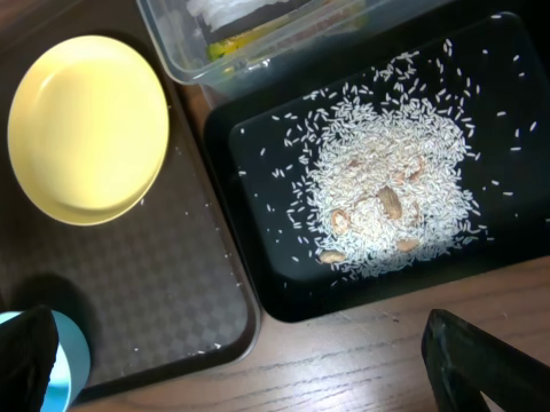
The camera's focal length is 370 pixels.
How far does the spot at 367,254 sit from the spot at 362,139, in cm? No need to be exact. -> 10 centimeters
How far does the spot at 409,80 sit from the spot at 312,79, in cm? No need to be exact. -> 8 centimeters
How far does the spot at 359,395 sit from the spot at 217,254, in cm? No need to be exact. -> 17 centimeters
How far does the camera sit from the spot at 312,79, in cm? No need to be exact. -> 32 centimeters
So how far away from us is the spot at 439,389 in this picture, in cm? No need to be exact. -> 9 centimeters
